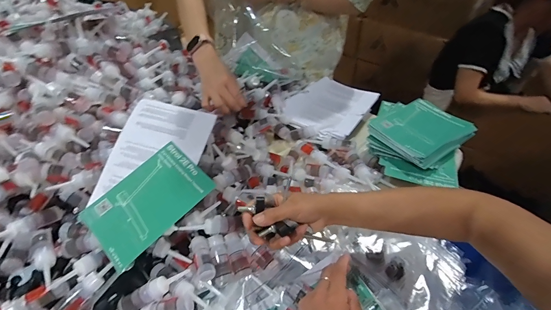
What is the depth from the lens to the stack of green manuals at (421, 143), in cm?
60.6
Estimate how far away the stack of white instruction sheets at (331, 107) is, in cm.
74.2
